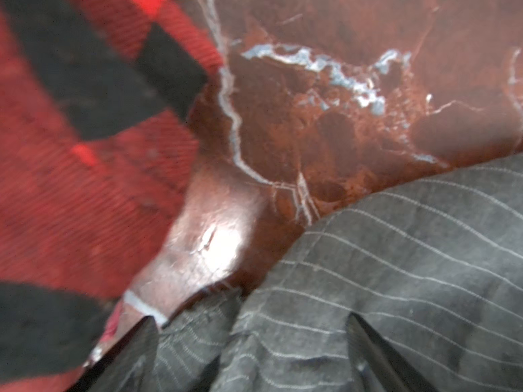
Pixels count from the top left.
What's the fingertip-to-target distance if the target is the plaid, in cm? Format: JSON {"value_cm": 9.4}
